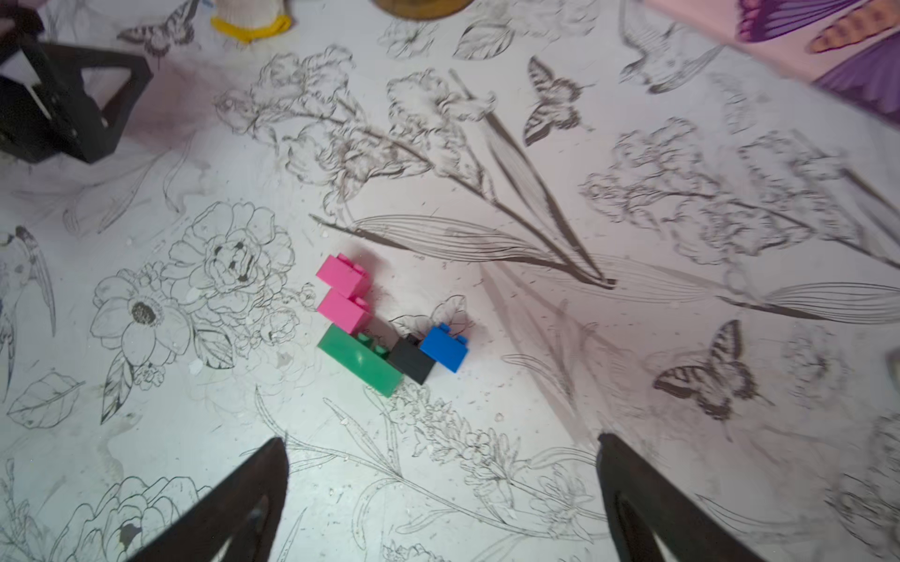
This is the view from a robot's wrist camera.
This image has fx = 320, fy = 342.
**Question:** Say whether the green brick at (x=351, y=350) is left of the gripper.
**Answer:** yes

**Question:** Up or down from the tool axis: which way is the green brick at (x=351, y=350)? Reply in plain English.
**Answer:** The gripper should go down.

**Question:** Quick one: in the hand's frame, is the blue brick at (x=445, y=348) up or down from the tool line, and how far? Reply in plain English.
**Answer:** It's 60 mm down in the gripper's frame.

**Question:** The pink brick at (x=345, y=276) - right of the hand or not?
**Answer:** no

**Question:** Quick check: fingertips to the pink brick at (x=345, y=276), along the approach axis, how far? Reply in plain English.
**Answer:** It's 151 mm.

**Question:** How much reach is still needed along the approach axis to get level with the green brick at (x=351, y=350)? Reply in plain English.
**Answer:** Roughly 120 mm ahead of the tips.

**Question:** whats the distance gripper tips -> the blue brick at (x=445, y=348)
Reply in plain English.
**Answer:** About 136 mm.

